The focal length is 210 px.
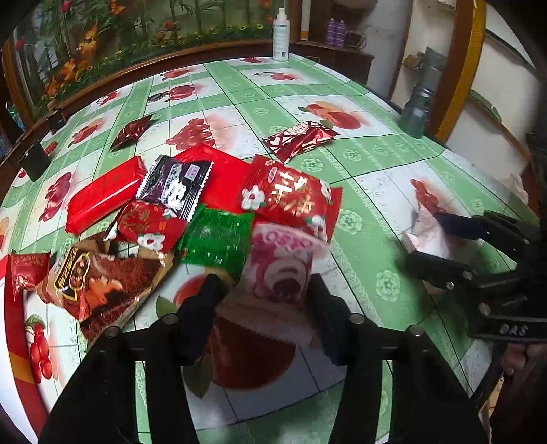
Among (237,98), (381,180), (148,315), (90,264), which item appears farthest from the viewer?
(237,98)

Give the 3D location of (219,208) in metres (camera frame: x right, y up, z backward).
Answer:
(-0.030, 0.011, -0.144)

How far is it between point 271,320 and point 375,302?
0.238 feet

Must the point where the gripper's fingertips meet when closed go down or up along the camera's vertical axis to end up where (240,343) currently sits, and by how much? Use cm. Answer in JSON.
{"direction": "down", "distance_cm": 3.3}

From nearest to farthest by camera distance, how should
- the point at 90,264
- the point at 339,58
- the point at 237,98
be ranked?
the point at 90,264 < the point at 237,98 < the point at 339,58

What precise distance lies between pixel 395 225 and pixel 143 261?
0.190 metres

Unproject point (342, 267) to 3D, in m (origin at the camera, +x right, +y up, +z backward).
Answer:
(0.053, -0.030, -0.134)

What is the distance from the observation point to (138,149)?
0.213 m

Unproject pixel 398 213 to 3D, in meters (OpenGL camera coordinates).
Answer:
(0.121, 0.009, -0.160)

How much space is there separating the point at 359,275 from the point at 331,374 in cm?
6.9

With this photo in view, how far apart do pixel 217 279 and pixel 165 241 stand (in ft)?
0.139

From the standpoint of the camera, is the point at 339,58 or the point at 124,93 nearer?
the point at 124,93

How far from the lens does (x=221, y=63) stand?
0.448m

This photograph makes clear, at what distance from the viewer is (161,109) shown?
27.7 cm

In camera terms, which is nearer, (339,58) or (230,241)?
(230,241)

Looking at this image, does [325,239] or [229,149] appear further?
[229,149]

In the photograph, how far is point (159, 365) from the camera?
50 millimetres

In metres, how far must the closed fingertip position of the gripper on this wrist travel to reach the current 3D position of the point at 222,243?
0.034

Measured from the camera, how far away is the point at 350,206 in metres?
0.164

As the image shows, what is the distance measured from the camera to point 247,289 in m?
0.106

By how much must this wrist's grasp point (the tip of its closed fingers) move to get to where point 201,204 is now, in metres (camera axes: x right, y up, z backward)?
(-0.043, 0.049, -0.013)

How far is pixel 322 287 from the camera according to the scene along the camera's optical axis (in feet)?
0.332

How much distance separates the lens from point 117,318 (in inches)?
3.56

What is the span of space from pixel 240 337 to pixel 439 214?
18.8 cm

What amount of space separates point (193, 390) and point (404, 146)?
339 millimetres

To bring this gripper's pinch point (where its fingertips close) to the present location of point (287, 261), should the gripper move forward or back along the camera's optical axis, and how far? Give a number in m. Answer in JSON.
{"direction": "back", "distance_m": 0.019}

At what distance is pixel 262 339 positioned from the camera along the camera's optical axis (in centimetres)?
10.8
